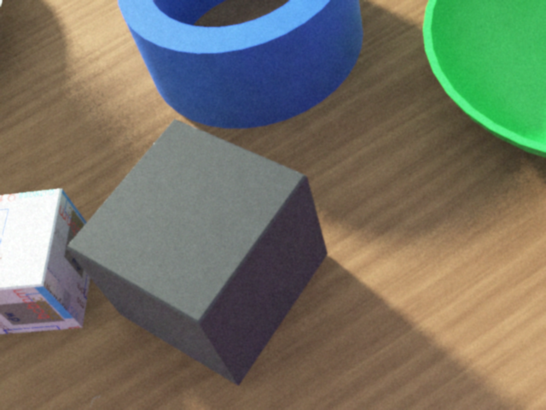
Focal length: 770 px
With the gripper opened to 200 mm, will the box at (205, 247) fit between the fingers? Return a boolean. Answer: true
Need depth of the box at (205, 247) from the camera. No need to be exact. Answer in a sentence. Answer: The depth is 248 mm.
